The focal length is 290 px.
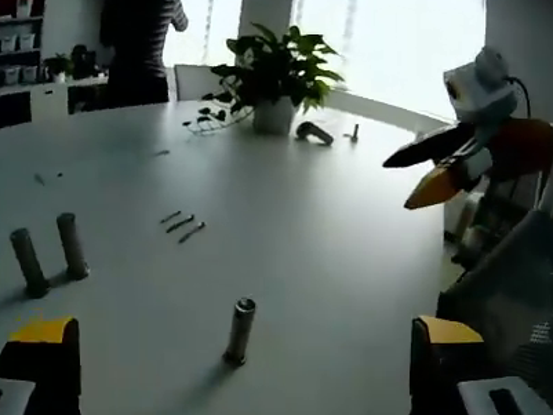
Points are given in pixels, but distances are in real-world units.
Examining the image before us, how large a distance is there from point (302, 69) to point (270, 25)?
2.168 metres

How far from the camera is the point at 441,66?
6.171 ft

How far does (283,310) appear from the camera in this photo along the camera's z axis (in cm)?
26.1

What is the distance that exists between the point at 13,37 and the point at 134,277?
17.121ft

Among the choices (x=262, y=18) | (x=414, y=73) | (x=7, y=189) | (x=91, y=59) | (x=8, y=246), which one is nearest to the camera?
(x=8, y=246)

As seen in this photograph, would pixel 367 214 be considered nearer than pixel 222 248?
No

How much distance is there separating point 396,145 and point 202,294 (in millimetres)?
1134

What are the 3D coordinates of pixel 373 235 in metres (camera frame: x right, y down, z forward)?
(0.146, 0.042, 0.425)

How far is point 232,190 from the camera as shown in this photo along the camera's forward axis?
0.476 meters

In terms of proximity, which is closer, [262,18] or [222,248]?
[222,248]

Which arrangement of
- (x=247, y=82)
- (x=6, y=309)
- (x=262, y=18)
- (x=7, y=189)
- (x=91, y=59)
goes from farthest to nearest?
(x=91, y=59) → (x=262, y=18) → (x=247, y=82) → (x=7, y=189) → (x=6, y=309)

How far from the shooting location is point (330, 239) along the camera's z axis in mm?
391

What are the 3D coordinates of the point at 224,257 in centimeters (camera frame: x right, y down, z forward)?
(-5.7, 5.5, 31.7)

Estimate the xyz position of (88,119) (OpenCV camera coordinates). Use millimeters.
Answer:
(-606, -288, 782)

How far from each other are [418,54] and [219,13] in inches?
90.51

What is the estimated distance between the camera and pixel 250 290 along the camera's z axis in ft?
0.911

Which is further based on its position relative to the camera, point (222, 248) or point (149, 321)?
point (222, 248)

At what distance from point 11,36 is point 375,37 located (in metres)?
5.057

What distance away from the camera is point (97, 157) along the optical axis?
50.5 cm

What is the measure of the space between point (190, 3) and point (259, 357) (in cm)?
409.7

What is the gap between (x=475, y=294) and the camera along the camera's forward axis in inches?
10.30

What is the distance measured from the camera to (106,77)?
8.959 ft

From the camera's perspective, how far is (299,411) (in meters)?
0.171
